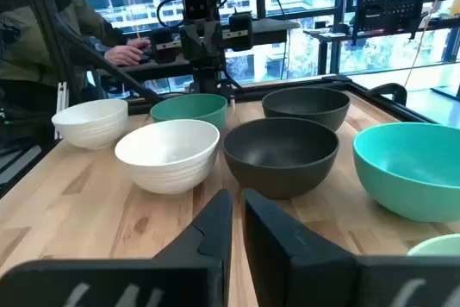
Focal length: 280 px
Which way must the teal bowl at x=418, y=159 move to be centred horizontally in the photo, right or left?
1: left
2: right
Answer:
1
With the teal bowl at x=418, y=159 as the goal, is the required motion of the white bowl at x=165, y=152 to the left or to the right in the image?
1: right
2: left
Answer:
1
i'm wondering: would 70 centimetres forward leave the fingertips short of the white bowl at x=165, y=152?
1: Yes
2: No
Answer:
2
